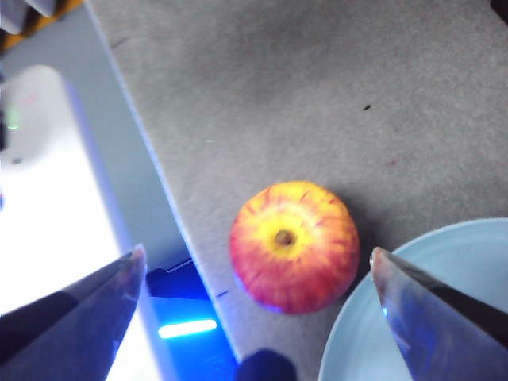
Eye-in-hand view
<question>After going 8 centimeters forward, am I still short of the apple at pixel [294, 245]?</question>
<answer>no</answer>
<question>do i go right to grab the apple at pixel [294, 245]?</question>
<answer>yes</answer>
